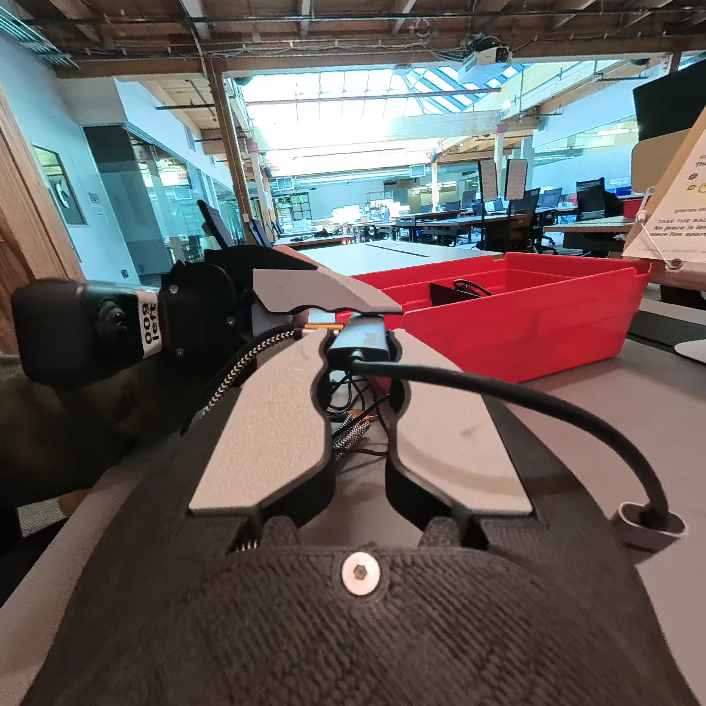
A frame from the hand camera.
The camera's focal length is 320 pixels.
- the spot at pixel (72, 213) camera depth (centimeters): 389.8
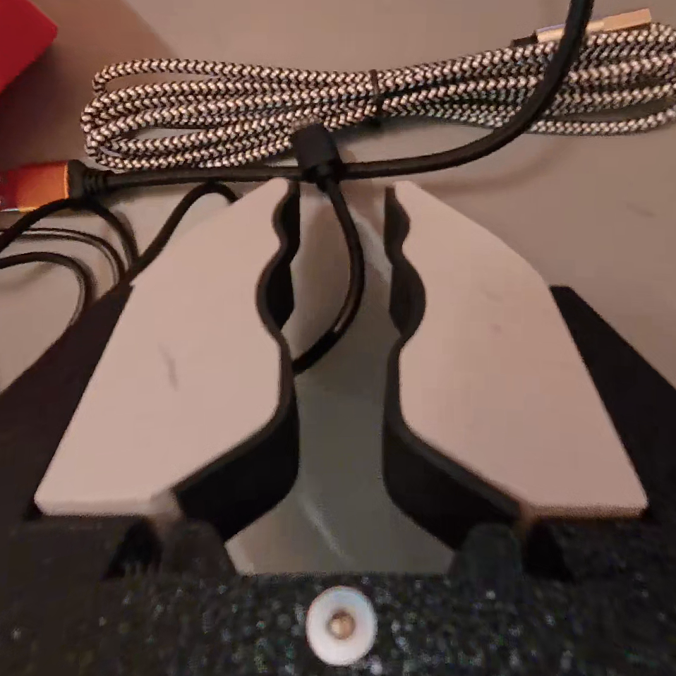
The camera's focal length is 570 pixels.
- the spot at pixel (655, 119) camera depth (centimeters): 14.8
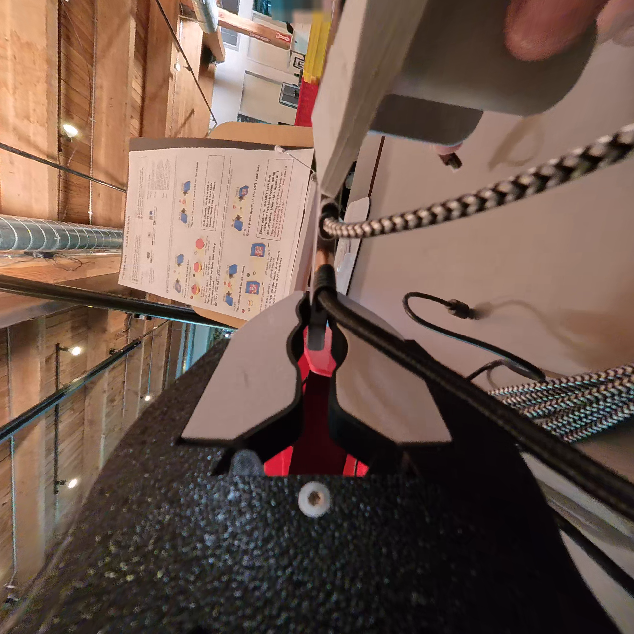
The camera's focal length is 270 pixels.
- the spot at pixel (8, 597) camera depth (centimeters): 341.5
